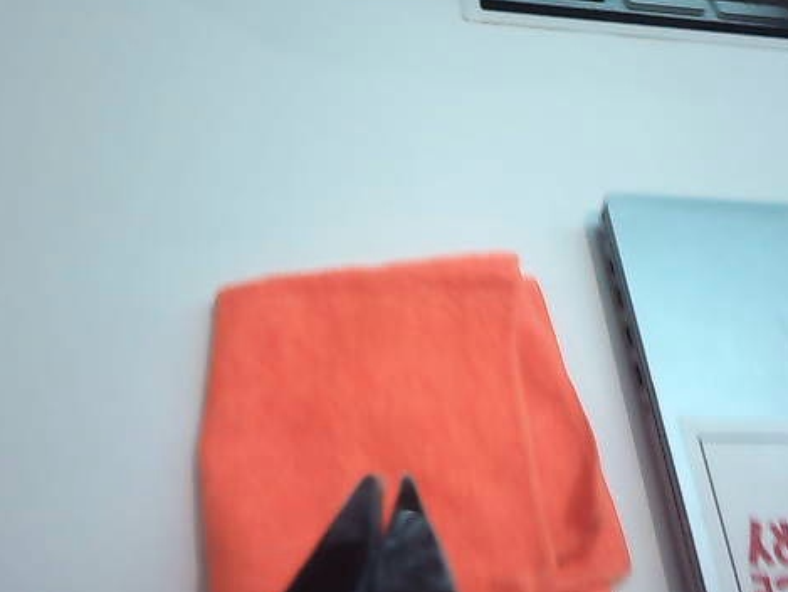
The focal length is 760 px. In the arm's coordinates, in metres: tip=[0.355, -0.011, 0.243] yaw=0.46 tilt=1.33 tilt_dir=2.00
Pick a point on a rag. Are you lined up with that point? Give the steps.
Rag: pixel (397, 385)
Spot straight below the gripper: below the image
Gap right in the image ≈ 0.005 m
Gap up in the image ≈ 0.143 m
Image right, in the arm's axes = (cos(yaw), sin(yaw)) = (cos(0.46), sin(0.46)) = (0.896, 0.444)
Image up, in the arm's axes = (-sin(yaw), cos(yaw)) = (-0.444, 0.896)
Move = gap right × image right + gap up × image up = 0.005 × (0.896, 0.444) + 0.143 × (-0.444, 0.896) = (-0.059, 0.130) m
Target = tip + move = (0.355, -0.011) + (-0.059, 0.130) = (0.296, 0.119) m
Length of the move = √((-0.059)² + 0.130²) = 0.143 m
Lined up (within 0.02 m)? 0.143 ≥ 0.02, so no
